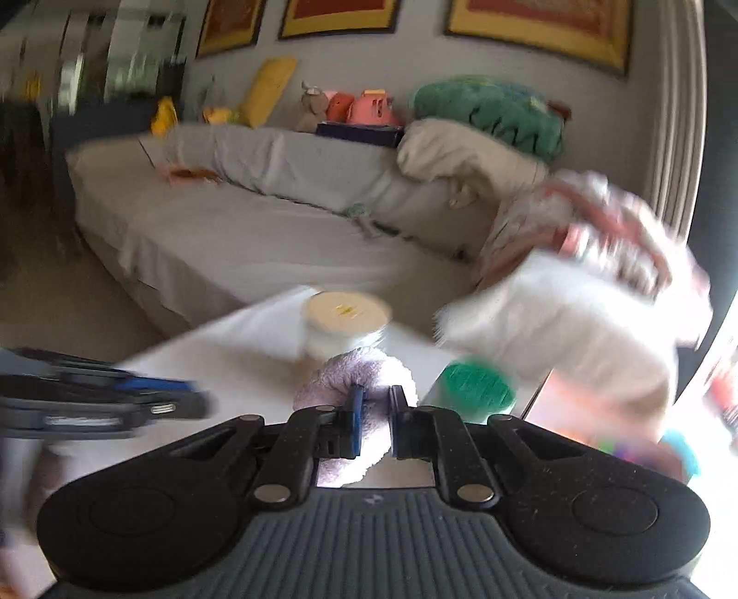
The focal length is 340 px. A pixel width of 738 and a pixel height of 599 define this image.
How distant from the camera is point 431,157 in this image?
2.982 ft

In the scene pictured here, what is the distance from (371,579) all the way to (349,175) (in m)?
1.199

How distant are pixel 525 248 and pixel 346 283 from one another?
1.186 ft

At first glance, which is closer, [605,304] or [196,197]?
[605,304]

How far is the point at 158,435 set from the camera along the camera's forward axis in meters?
0.247

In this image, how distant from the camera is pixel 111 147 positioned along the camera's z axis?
140.6 centimetres

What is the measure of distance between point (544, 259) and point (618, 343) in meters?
0.179

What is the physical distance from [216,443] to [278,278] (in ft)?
2.108

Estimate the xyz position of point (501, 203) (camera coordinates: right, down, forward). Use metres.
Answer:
(0.309, -0.264, 0.768)

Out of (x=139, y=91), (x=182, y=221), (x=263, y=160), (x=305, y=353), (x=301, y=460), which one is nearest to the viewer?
(x=301, y=460)

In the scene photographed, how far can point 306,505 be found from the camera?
2.02 inches

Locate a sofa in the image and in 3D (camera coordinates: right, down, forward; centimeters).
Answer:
[258, 221], at (-34.4, -26.8, 96.1)

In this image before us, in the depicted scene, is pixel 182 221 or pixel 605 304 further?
pixel 182 221

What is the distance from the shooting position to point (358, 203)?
44.37 inches

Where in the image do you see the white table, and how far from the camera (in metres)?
(240, 350), 0.372 metres

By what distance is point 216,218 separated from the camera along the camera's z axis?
3.107 ft

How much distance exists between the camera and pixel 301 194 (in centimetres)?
123.9

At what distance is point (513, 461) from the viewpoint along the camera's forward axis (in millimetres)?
65

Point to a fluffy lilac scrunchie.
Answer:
[358, 369]

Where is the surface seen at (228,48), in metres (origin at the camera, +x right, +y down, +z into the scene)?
(-0.886, -1.599, 1.489)
